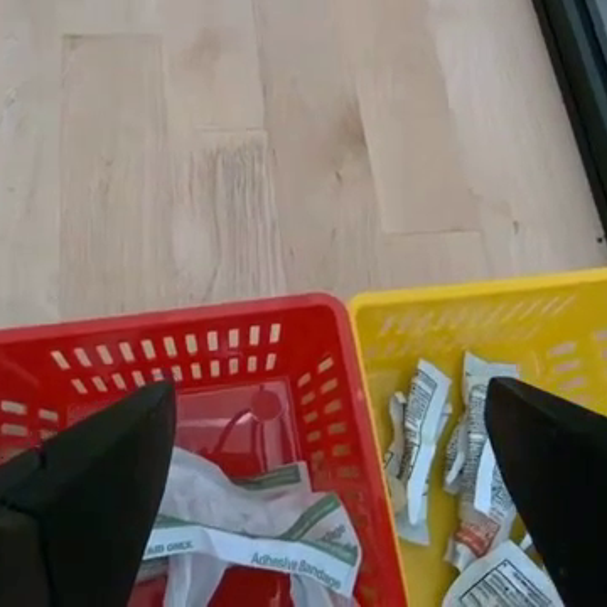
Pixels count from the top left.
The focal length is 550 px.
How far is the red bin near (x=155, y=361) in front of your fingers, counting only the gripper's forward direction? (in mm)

73 millimeters

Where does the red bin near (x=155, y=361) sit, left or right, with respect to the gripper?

left

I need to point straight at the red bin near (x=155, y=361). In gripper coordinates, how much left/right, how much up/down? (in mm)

left: 51 millimeters; down: 27 millimeters

